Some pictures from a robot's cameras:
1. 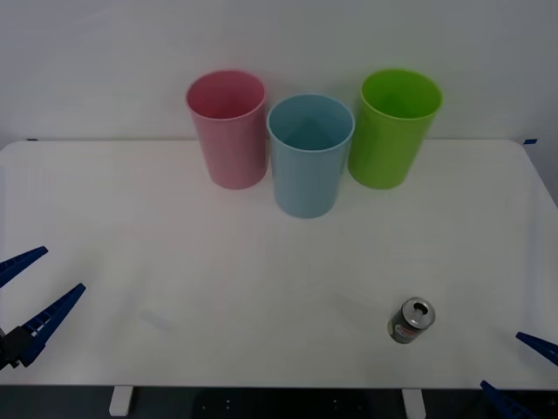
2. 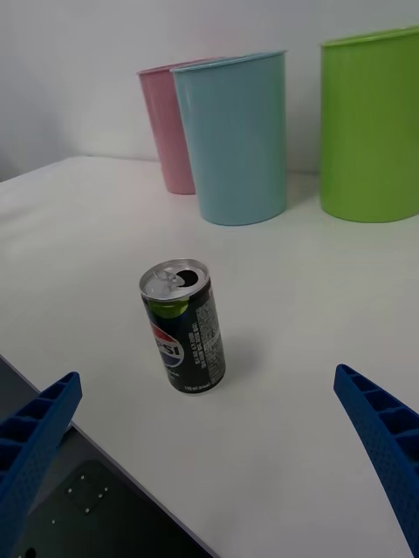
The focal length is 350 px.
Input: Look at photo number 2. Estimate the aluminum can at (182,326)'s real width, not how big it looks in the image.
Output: About 0.050m.
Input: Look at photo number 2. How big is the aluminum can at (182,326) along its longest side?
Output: About 0.112m.
